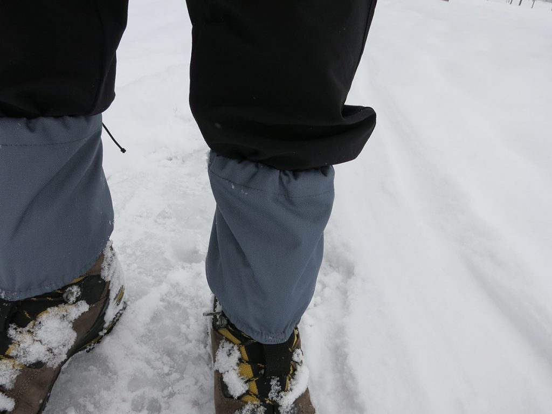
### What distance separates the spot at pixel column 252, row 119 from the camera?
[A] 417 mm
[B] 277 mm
A

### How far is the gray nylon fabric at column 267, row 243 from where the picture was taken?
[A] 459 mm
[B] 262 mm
A

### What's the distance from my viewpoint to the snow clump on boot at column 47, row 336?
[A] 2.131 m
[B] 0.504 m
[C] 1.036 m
B

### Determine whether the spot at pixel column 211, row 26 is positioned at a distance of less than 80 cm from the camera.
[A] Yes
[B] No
A

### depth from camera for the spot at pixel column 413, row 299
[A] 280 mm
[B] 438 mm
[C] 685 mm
C

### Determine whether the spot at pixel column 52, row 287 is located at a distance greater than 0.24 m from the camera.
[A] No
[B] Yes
B

